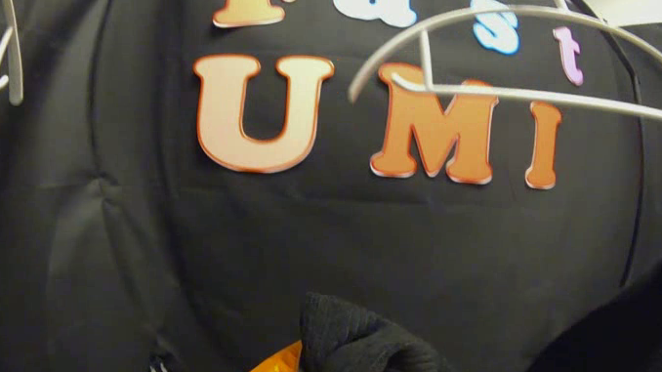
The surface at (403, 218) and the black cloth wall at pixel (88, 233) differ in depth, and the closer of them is the black cloth wall at pixel (88, 233).
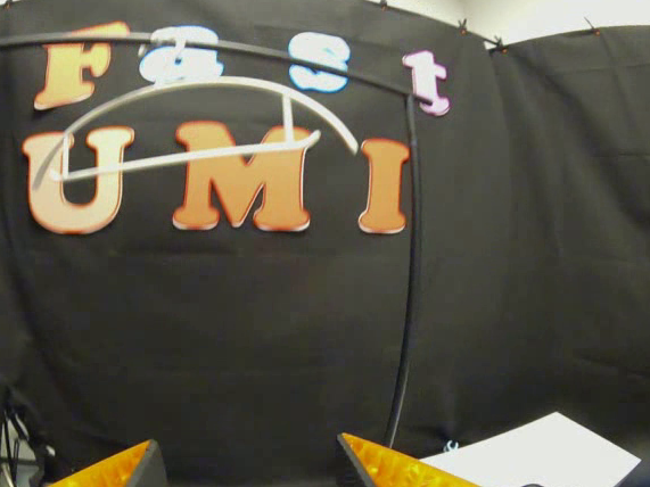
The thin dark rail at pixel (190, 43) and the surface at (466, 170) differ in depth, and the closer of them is the thin dark rail at pixel (190, 43).
